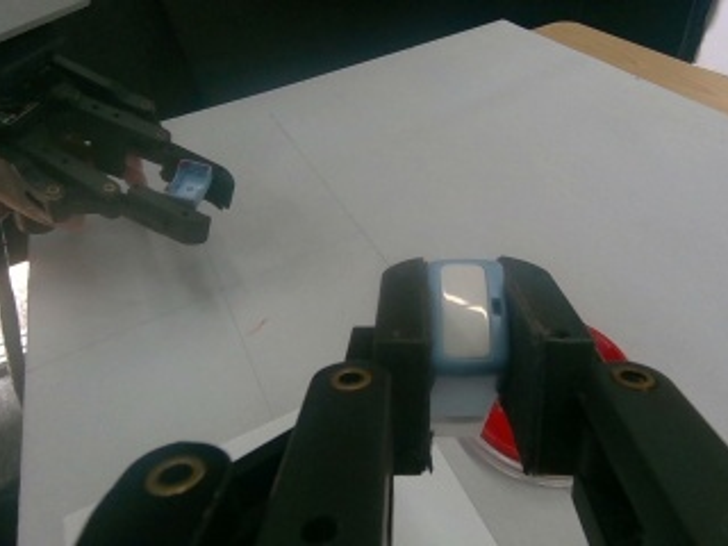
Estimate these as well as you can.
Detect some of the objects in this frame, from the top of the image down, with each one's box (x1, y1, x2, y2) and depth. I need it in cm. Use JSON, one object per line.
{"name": "red round lid", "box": [482, 325, 628, 462], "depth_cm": 19.9}
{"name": "white paper sheet", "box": [64, 412, 496, 546], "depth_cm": 19.4}

